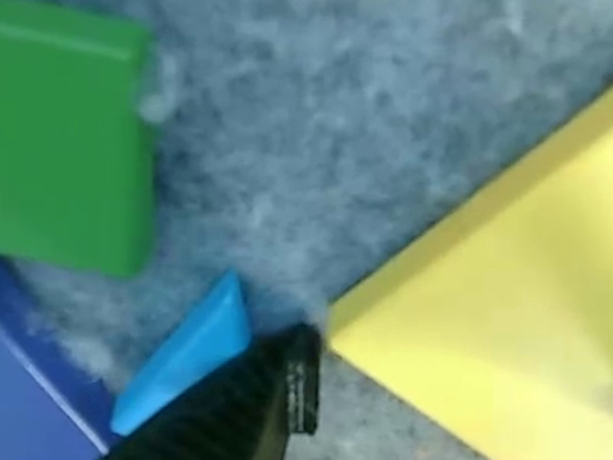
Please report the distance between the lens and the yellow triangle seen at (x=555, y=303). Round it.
Approximately 10 cm.
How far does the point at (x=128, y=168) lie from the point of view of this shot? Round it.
Maybe 9 cm.
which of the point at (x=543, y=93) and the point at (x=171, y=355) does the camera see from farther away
The point at (x=171, y=355) is the farther one.
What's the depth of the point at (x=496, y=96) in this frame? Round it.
That's 9 cm.
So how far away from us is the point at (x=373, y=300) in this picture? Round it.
It's 10 cm away.
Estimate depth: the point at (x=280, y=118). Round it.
It's 9 cm away.
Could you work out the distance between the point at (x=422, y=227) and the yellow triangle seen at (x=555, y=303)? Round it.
I get 2 cm.
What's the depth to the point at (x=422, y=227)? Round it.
Close to 10 cm.
